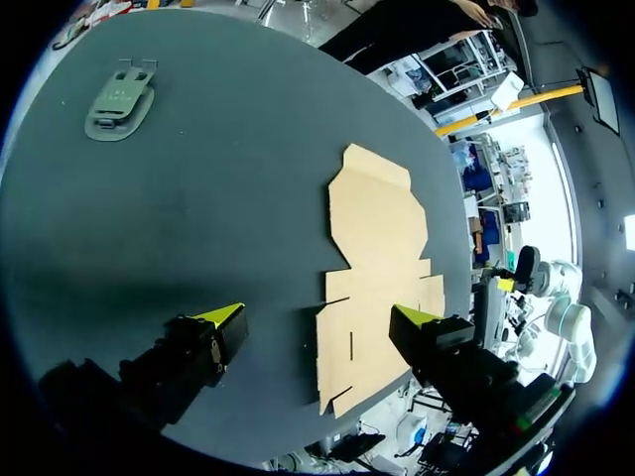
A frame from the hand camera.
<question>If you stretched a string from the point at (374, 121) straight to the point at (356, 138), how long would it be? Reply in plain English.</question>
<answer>About 9.1 centimeters.</answer>
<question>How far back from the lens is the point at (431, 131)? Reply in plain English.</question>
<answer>Depth: 57.9 centimeters.</answer>
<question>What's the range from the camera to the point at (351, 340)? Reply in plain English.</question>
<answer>About 24.9 centimeters from the camera.</answer>
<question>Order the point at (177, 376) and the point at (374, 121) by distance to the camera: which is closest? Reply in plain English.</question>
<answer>The point at (177, 376) is in front.</answer>
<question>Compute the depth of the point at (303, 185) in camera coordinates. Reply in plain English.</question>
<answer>Its depth is about 24.0 centimeters.</answer>
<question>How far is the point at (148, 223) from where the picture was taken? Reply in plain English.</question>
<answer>Somewhere near 13.8 centimeters.</answer>
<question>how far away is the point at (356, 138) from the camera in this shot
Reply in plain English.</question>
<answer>The point at (356, 138) sits about 31.4 centimeters away.</answer>
